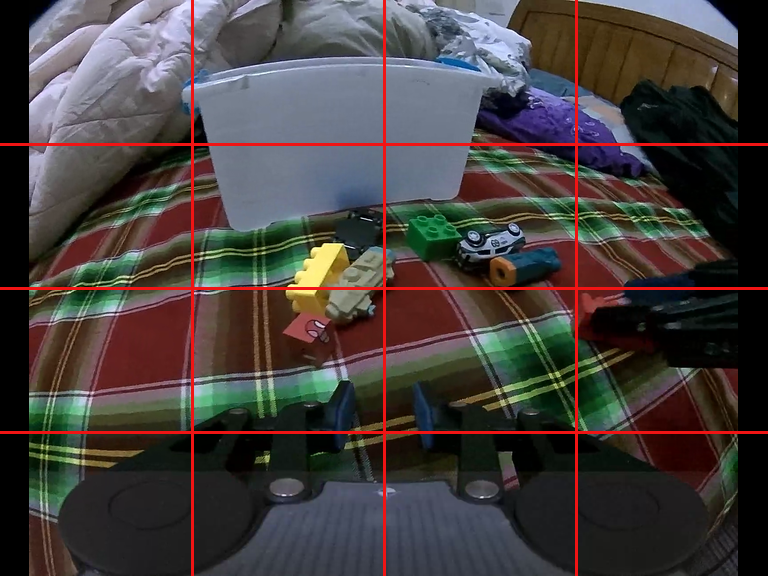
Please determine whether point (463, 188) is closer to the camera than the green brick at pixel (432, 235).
No
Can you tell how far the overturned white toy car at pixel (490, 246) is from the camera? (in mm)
223 mm
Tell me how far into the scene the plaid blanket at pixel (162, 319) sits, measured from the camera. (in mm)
191 mm
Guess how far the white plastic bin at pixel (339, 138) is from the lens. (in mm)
233 mm
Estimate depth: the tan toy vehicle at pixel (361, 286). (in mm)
195 mm
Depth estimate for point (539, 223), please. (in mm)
286 mm
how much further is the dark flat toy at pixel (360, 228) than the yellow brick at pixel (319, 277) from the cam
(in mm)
52 mm
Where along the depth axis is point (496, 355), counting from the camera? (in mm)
181 mm
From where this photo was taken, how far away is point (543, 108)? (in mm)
486 mm
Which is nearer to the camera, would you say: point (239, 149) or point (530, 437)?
Point (530, 437)
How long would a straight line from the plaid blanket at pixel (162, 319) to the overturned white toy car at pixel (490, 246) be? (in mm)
237 mm
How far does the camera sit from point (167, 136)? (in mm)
398 mm
